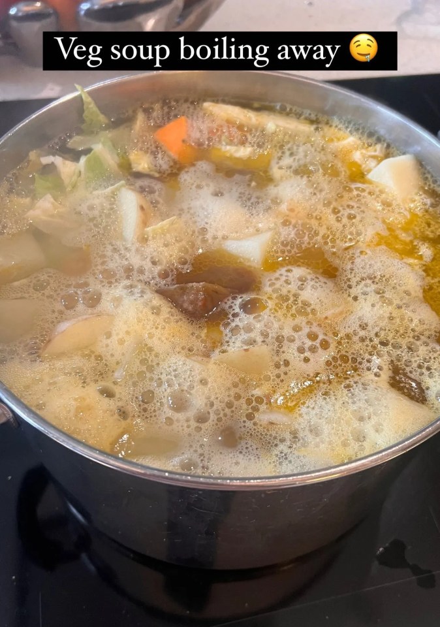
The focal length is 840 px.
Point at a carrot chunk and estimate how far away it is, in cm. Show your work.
Position in the image: (177, 140)
Opposite edges: (168, 124), (190, 162)
Span in pixels = sqrt((190 - 168)**2 + (162 - 124)**2) = 44 px
Physical span ~ 2.8 cm
Depth = focal length * physical span / span in pixels = 840 * 2.8 / 44 = 53.5 cm
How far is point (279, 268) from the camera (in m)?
0.48
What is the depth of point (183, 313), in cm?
45.1
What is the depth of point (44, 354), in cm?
43.0
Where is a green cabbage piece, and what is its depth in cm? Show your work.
Position in the image: (91, 113)
Opposite edges: (78, 85), (98, 130)
Span in pixels = sqrt((98 - 78)**2 + (130 - 85)**2) = 49 px
Physical span ~ 3.1 cm
Depth = focal length * physical span / span in pixels = 840 * 3.1 / 49 = 53.1 cm
